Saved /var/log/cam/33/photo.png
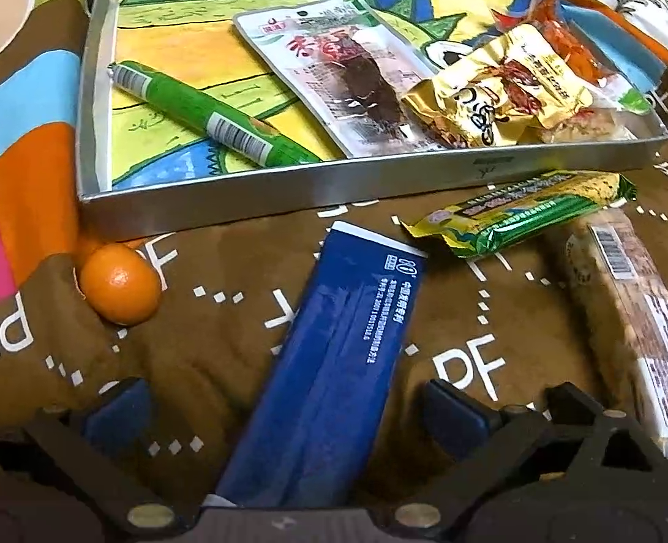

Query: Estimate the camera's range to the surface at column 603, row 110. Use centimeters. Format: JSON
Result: {"value_cm": 23.3}
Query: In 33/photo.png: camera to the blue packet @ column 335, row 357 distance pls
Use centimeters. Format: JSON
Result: {"value_cm": 14.7}
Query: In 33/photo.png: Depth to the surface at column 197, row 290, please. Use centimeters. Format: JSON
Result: {"value_cm": 17.5}
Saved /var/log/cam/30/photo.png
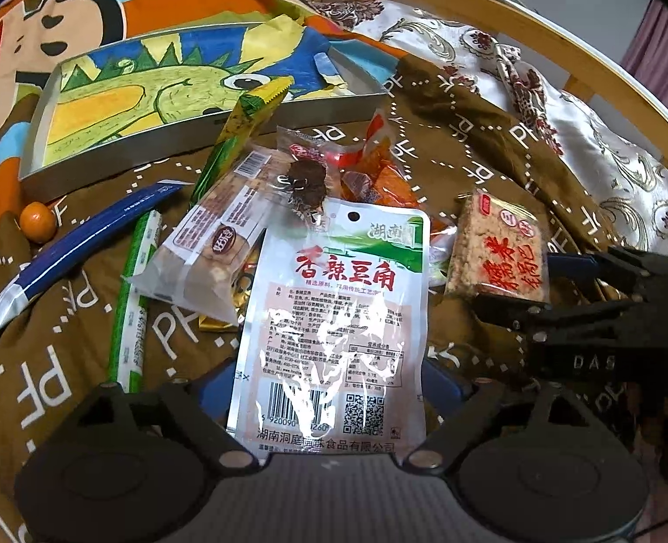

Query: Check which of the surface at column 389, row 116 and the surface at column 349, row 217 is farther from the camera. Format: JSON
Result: {"value": "surface at column 389, row 116"}
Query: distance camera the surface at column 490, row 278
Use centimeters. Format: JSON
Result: {"value_cm": 18.1}
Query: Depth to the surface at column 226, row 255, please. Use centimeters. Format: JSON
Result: {"value_cm": 14.3}
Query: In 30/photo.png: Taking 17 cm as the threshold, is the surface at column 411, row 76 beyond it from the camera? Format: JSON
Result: {"value": true}
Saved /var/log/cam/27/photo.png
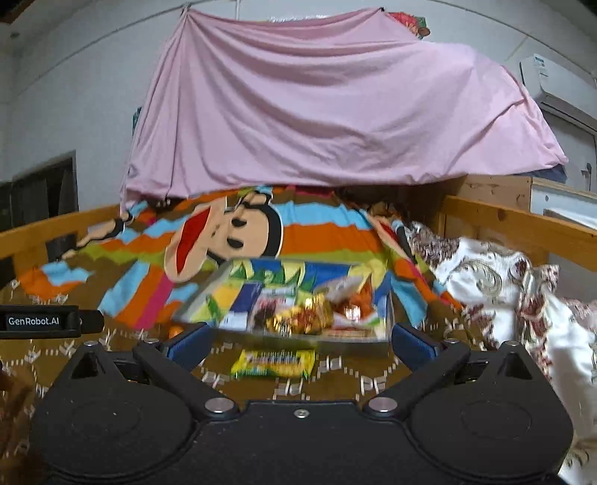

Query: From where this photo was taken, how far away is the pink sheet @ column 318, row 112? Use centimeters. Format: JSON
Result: {"value_cm": 75.8}
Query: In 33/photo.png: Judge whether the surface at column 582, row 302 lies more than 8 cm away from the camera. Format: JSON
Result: {"value": true}
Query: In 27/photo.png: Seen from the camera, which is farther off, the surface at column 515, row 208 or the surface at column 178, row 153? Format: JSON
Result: {"value": "surface at column 178, row 153"}
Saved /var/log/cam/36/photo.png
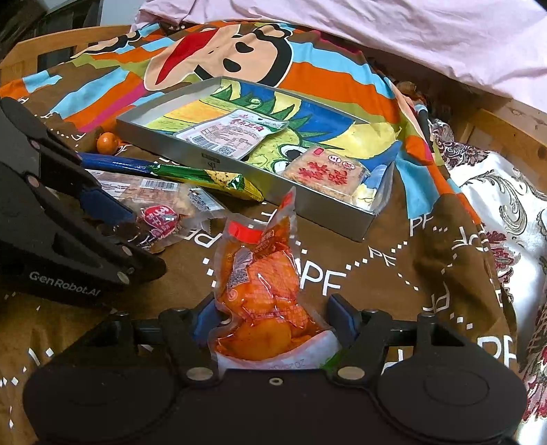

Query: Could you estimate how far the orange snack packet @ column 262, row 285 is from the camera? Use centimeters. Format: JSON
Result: {"value_cm": 12.5}
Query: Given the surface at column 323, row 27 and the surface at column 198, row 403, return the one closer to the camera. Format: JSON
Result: {"value": "surface at column 198, row 403"}
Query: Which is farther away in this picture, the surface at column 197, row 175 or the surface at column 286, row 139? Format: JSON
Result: {"value": "surface at column 286, row 139"}
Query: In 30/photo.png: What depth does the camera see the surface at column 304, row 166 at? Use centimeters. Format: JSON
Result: {"value_cm": 19.8}
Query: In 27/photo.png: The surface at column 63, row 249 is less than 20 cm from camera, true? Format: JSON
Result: {"value": false}
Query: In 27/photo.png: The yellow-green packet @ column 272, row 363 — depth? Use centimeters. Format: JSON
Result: {"value_cm": 34.3}
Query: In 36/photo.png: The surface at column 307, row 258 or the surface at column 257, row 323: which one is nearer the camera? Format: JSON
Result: {"value": "surface at column 257, row 323"}
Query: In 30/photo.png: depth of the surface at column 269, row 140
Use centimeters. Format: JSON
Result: {"value_cm": 24.9}
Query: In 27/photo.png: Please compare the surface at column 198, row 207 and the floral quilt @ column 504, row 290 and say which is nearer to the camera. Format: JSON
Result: {"value": "floral quilt @ column 504, row 290"}
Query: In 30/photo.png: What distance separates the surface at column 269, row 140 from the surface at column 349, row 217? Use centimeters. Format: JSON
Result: {"value_cm": 11.5}
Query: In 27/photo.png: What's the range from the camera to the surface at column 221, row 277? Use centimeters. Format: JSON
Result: {"value_cm": 58.2}
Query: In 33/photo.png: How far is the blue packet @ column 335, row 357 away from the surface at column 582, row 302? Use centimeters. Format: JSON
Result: {"value_cm": 11.3}
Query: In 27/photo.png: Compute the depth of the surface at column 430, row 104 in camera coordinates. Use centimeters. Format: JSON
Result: {"value_cm": 63.5}
